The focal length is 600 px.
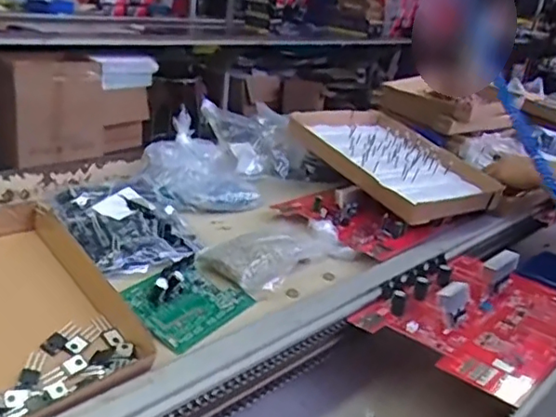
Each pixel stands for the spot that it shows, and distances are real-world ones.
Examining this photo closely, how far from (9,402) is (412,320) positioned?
422mm

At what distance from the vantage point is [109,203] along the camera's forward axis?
78.0 centimetres

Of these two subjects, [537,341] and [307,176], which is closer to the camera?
[537,341]

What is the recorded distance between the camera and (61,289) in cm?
63.4

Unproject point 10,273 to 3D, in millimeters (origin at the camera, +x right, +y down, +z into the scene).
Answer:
(-275, 67, 613)

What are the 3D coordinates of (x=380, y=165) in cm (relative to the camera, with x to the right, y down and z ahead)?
(17.2, -7.2, 99.6)

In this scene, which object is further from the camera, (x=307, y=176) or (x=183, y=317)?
(x=307, y=176)

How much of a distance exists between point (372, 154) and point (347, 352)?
40.5cm

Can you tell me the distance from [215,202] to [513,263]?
42.3 centimetres

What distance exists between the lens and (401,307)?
0.694 m

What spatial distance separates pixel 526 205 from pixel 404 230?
0.313m

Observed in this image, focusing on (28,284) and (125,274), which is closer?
(28,284)

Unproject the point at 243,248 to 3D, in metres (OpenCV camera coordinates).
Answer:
(-0.043, 0.049, 0.741)

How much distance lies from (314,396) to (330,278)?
15.8cm

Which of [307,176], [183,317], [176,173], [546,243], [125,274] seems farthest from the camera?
[546,243]

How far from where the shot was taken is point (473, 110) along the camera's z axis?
1.314 metres

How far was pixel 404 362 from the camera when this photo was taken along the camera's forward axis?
74.3 cm

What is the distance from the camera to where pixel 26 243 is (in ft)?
2.105

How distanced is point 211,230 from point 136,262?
0.573ft

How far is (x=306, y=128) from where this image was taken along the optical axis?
102.5cm

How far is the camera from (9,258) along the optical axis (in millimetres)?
621

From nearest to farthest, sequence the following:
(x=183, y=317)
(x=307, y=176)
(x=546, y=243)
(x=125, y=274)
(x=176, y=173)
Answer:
(x=183, y=317), (x=125, y=274), (x=176, y=173), (x=307, y=176), (x=546, y=243)

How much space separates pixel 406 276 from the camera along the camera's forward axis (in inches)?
29.71
